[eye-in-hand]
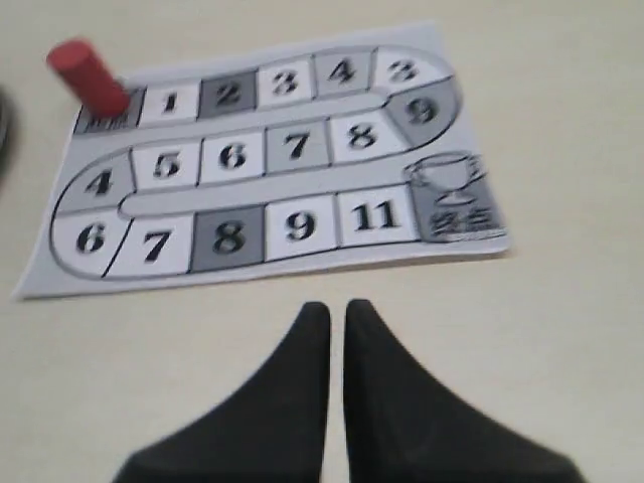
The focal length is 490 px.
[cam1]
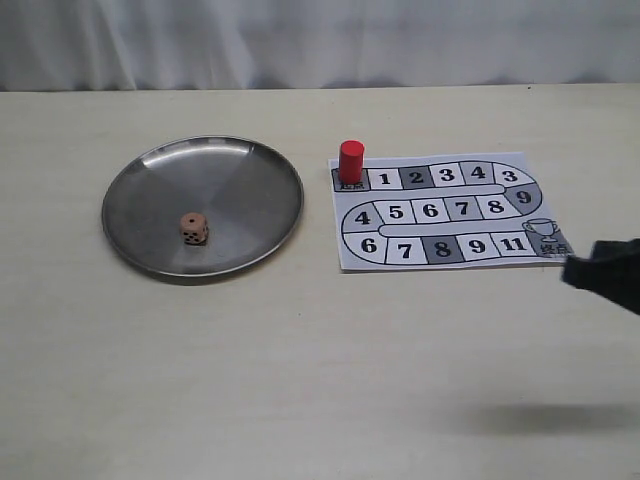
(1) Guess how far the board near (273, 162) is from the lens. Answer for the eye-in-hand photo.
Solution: The camera is 341 mm from the board near (273, 162).
